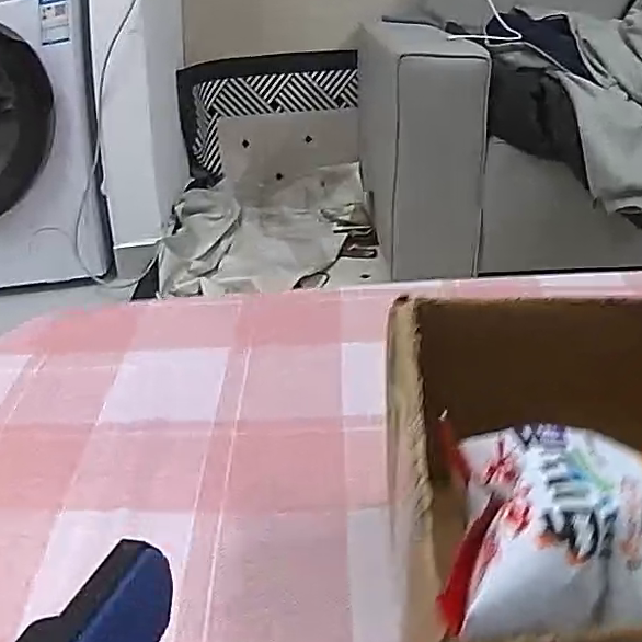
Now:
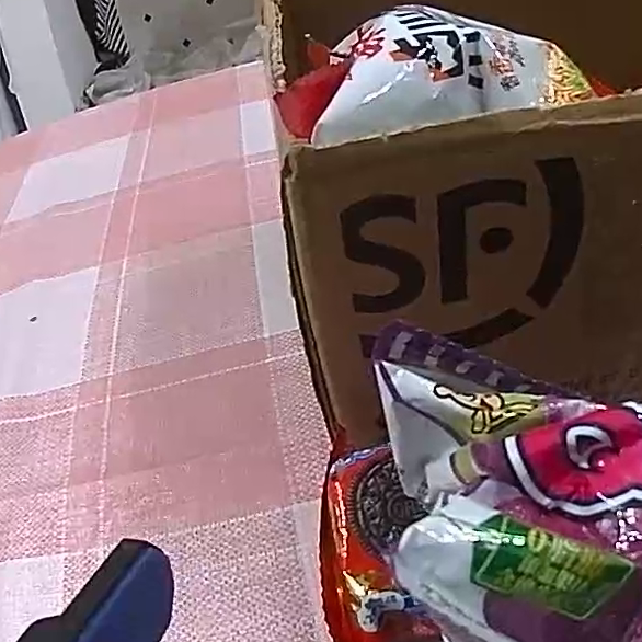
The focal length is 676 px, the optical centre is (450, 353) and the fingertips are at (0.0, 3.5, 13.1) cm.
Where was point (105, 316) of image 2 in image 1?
[199, 576]
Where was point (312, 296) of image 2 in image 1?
out of view
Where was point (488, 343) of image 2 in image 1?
out of view
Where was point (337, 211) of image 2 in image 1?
out of view
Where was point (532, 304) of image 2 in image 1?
out of view
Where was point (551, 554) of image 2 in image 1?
out of view
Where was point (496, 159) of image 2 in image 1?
out of view
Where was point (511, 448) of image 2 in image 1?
out of view
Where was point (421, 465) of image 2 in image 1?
out of view
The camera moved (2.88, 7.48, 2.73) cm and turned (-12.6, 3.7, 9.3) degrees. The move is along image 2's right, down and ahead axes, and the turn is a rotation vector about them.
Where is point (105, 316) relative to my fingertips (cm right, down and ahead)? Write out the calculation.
Match in image 1: (199, 576)
Lens distortion: too large to triangulate
Estimated depth ≈ 26.3 cm
Right of the camera ≈ -14.8 cm
Down from the camera ≈ -1.6 cm
From the fingertips = (right, down, depth) - fingertips = (-14.8, -1.6, 26.3) - (0.0, 3.5, 13.1) = (-14.8, -5.1, 13.2) cm
Would closing now pinch that exact spot? no
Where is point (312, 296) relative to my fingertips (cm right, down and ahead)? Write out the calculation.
Match in image 1: out of view, so can't triangulate
Estimated depth ≈ 15.6 cm
Right of the camera = (x - centre x) × depth / focal length = (312 - 450) × 15.6 / 676 = -3.2 cm
Down from the camera = (y - centre y) × depth / focal length = (296 - 353) × 15.6 / 676 = -1.3 cm
From the fingertips = (right, down, depth) - fingertips = (-3.2, -1.3, 15.6) - (0.0, 3.5, 13.1) = (-3.2, -4.8, 2.5) cm
Would closing now pinch that exact spot? no
